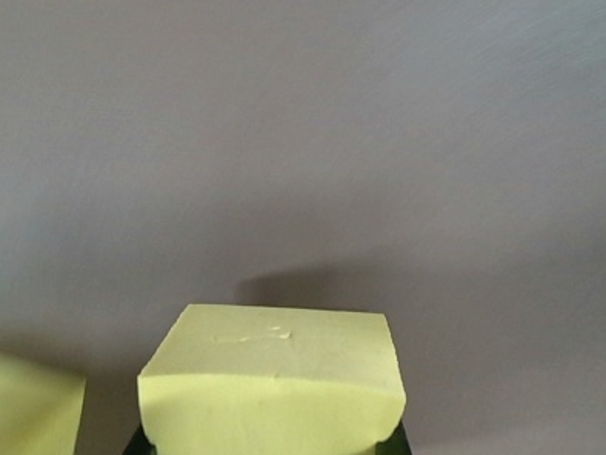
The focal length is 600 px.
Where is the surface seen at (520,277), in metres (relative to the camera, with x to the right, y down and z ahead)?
(0.075, 0.017, 0.203)

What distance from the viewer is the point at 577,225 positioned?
199 mm

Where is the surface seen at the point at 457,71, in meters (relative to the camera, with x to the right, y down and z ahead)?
(0.051, -0.051, 0.194)

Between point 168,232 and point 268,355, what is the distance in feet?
0.265

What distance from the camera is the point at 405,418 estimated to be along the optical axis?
21.4 cm

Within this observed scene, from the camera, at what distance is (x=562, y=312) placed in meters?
0.204

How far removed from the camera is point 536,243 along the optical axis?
0.201 m

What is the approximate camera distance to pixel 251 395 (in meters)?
0.133

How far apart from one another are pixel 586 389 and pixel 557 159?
8.2cm

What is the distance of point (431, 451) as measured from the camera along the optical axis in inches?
8.46

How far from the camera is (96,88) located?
0.670 ft

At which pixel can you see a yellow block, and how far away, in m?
[273,423], 0.134 m

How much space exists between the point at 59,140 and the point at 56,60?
27 millimetres

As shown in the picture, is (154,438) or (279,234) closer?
(154,438)

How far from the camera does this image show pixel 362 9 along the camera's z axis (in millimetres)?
194

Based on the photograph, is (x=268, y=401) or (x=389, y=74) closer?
(x=268, y=401)

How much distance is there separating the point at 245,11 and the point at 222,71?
21 millimetres
